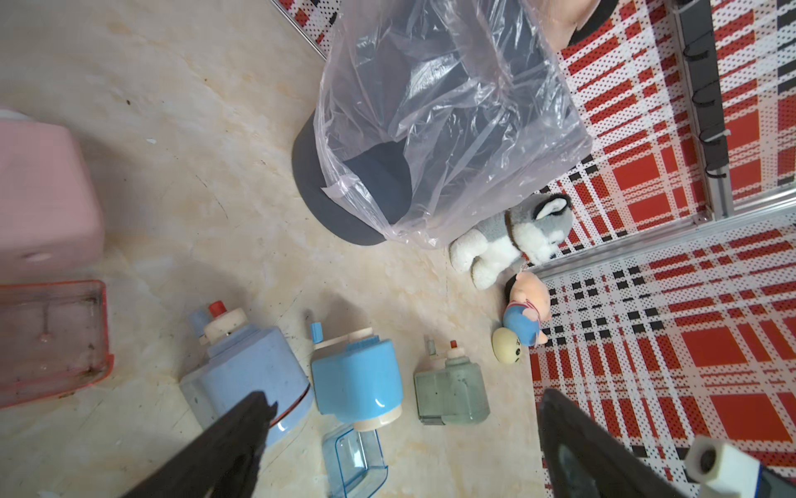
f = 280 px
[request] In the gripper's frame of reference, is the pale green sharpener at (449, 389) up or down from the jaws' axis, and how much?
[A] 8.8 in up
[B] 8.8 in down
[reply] [B] 8.8 in down
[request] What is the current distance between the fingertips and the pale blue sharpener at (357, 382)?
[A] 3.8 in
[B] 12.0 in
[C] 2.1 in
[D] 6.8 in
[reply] [D] 6.8 in
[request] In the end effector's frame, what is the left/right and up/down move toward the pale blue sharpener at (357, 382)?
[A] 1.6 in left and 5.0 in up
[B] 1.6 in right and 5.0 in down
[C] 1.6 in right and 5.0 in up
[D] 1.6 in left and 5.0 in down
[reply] [D] 1.6 in left and 5.0 in down
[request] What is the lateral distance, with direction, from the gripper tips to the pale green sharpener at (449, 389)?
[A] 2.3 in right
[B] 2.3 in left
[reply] [A] 2.3 in right
